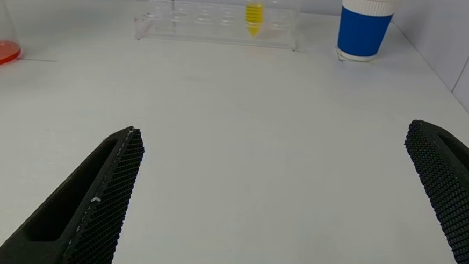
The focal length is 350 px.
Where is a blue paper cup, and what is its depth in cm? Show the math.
Pixel: (367, 12)
Edge pixels: (340, 19), (388, 24)
Apparent span = sqrt((388 - 340)**2 + (24 - 19)**2) = 48 px
Real span ~ 6.2 cm
Depth = focal length * real span / apparent span = 350 * 6.2 / 48 = 45.2 cm
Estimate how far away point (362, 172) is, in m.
0.317
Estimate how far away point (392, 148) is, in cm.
34.7
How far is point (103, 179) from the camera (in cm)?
9.8
